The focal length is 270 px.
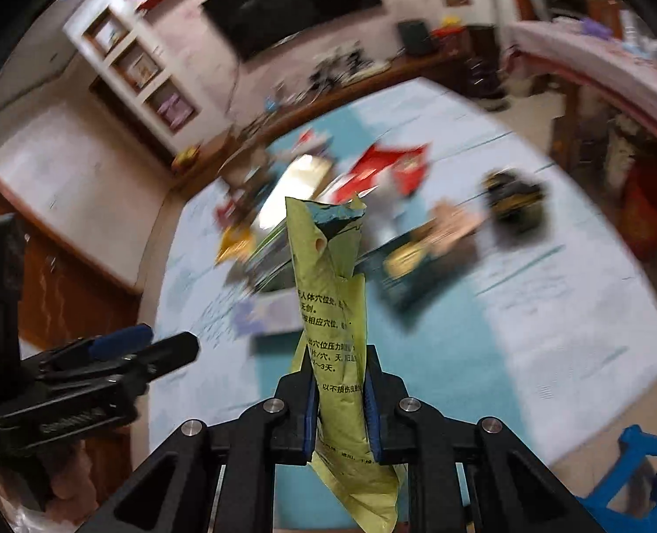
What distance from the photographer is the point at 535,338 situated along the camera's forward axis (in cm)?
13.8

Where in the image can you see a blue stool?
[634,462]

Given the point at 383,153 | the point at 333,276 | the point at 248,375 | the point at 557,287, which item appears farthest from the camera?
the point at 383,153

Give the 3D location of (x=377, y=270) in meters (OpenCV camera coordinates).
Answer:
(0.039, 0.003, 0.214)

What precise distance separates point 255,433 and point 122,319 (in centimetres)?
242.9

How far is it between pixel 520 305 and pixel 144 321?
205.0 cm

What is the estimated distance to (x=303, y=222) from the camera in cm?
8.8

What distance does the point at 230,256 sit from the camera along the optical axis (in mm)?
301

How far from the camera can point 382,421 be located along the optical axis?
6.9 centimetres

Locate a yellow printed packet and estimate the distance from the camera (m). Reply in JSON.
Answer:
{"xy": [331, 295], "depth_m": 0.090}

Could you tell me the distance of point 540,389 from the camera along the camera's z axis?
119 millimetres

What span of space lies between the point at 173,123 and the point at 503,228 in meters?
2.069

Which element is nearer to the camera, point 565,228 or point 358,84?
point 565,228

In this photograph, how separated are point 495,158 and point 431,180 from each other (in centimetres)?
8.0

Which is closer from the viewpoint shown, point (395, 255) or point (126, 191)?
point (395, 255)

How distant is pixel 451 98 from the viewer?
31.8cm

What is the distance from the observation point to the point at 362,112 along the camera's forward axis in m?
0.376

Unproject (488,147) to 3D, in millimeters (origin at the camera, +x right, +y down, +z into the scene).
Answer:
(173, -136, 239)

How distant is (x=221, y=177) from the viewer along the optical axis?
362 mm
